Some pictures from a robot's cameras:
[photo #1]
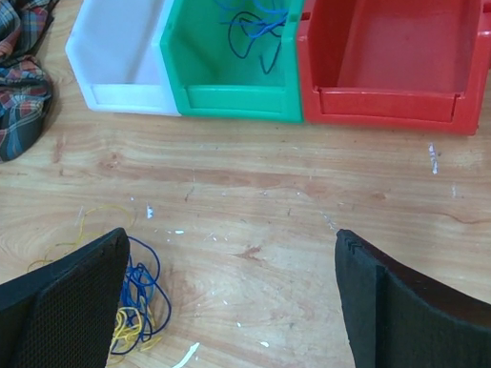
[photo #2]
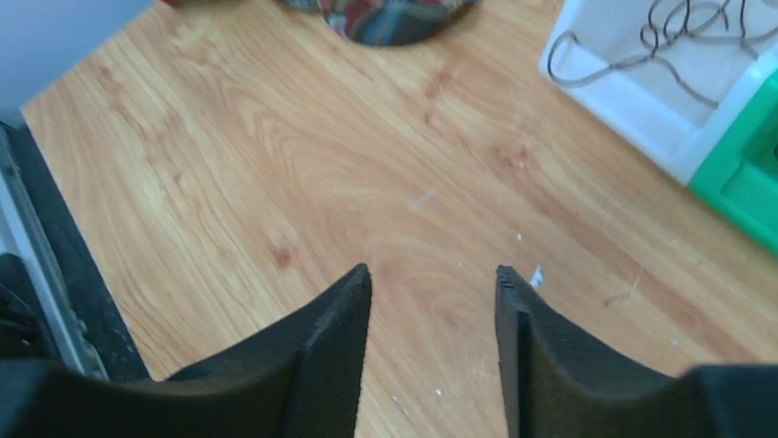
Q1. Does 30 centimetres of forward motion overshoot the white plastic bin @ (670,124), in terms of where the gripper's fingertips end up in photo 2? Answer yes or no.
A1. Yes.

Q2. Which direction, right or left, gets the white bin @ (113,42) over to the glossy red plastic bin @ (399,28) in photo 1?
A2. Right.

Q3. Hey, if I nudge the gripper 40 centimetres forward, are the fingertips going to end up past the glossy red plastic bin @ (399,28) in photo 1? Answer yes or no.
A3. Yes.

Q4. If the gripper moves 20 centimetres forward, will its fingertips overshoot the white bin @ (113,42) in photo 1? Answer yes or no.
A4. No.

